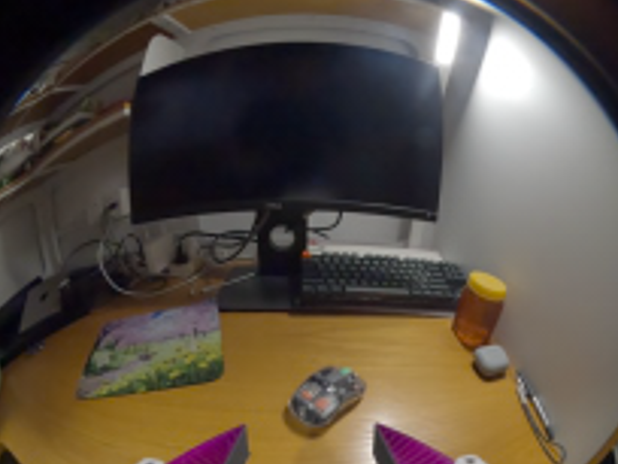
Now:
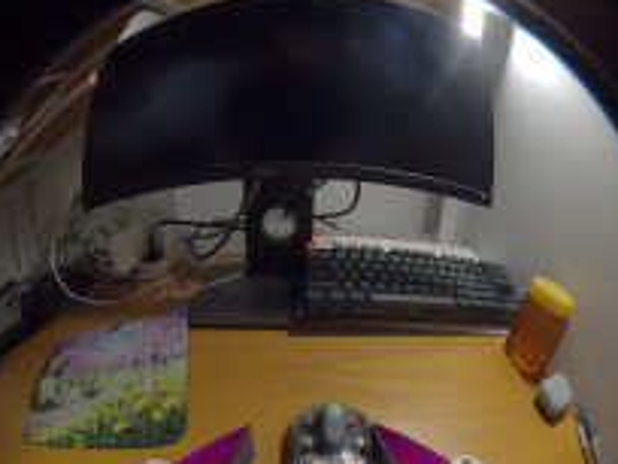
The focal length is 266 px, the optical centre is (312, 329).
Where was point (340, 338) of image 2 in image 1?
[325, 317]
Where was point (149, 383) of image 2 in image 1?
[194, 347]
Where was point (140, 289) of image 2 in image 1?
[171, 286]
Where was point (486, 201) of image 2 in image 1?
[431, 218]
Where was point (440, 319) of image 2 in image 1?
[398, 305]
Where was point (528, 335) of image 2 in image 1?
[466, 314]
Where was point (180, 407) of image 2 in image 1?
[219, 360]
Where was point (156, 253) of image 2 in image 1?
[183, 257]
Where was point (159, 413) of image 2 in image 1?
[203, 364]
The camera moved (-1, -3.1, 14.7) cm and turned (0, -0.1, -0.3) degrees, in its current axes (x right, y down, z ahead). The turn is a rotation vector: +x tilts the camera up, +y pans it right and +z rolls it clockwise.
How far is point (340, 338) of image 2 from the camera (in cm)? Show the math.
Match in image 1: (325, 317)
Lens distortion: small
Corrected for the turn = (325, 317) rotated by (0, 0.1, 0.3) degrees = (326, 317)
Parallax in y = 317 − 338 = -21 px
Pixels from centre = 317 − 329 = -12 px
Depth = (focal length × move down − pixels from centre × move ahead) / parallax = (266 × (-3.1) − (-12) × 14.7) / (-21) = (-824.6 − (-176.4)) / (-21) = -648.2 / (-21) = 30.9 cm
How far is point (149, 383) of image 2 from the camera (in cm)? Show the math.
Match in image 1: (194, 347)
Lens distortion: too large to triangulate
Depth ≈ 23.9 cm
